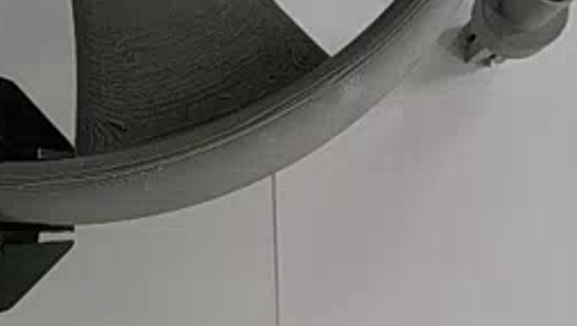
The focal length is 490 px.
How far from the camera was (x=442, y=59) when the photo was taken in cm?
46.1

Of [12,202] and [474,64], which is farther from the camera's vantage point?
[474,64]

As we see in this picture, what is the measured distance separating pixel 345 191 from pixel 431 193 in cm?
7.7

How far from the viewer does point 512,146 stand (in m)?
0.453

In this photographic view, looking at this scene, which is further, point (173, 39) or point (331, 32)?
point (331, 32)

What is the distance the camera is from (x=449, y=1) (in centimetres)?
13.3

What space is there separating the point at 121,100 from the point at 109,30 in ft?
0.071

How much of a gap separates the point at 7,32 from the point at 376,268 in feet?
1.312

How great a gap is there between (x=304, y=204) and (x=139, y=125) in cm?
31.1

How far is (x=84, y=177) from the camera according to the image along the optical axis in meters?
0.108

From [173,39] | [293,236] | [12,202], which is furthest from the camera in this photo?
[293,236]

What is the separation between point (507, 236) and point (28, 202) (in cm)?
42.1

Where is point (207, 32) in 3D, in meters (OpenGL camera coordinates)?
(-0.023, 0.037, -0.140)

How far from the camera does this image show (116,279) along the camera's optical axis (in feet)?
1.371

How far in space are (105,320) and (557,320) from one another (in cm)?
40.0

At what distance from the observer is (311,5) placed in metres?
0.464

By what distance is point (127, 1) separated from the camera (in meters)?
0.143

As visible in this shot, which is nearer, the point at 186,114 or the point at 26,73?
the point at 186,114

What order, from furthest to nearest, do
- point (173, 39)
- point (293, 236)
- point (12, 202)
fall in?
1. point (293, 236)
2. point (173, 39)
3. point (12, 202)

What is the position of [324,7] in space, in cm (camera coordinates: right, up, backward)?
(3.3, 14.3, -46.4)

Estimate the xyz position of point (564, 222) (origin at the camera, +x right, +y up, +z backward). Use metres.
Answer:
(0.249, -0.055, -0.445)

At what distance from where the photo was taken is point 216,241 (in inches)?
16.81

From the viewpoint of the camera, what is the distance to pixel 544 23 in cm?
37.5
